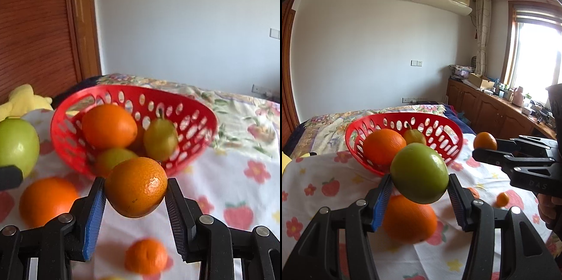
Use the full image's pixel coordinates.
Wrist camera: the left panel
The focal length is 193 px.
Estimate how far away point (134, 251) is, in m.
0.175
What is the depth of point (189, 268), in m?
0.180
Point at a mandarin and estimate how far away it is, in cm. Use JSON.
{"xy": [137, 191], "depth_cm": 9.9}
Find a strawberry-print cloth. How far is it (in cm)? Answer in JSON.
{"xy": [249, 191], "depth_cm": 26.0}
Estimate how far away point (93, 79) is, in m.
1.329
